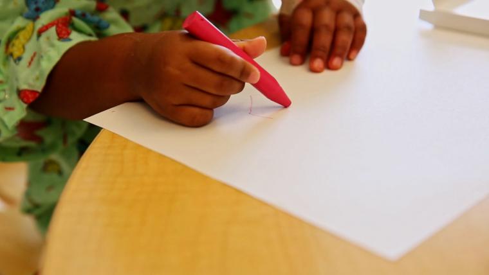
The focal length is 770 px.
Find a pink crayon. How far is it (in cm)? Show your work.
Location: (222, 40)
Endpoints: (188, 15), (290, 103)
Apparent size = sqrt((290 - 188)**2 + (103 - 15)**2) = 135 px
Physical size ~ 9.5 cm
Distance from the camera = focal length * physical size / apparent size = 770 * 9.5 / 135 = 54.2 cm
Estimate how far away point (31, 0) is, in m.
0.697
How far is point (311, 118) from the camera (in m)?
0.548
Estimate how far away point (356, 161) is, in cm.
48.5
